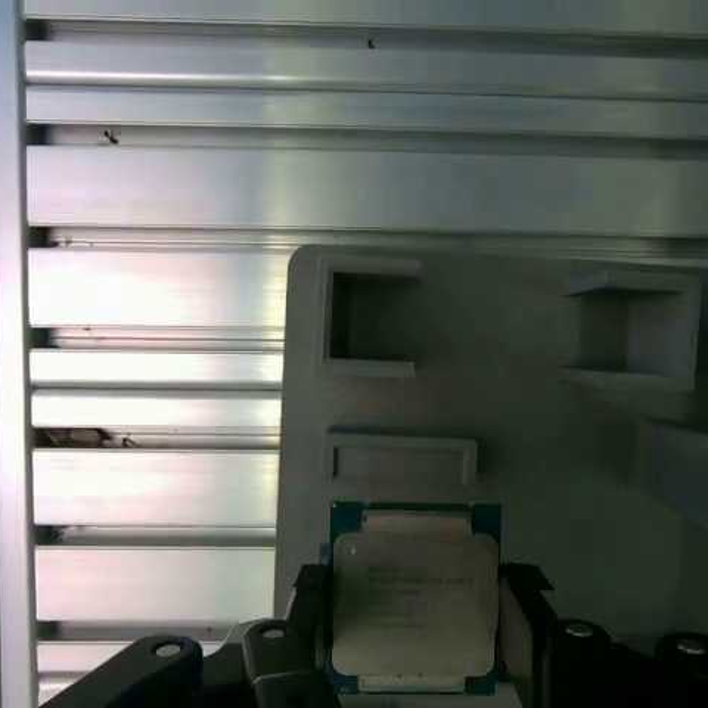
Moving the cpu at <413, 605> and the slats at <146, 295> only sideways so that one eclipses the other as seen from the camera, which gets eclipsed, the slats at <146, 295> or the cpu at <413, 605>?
The slats
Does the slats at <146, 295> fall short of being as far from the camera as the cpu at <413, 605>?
No
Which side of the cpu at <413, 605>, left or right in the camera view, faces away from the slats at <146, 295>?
Right
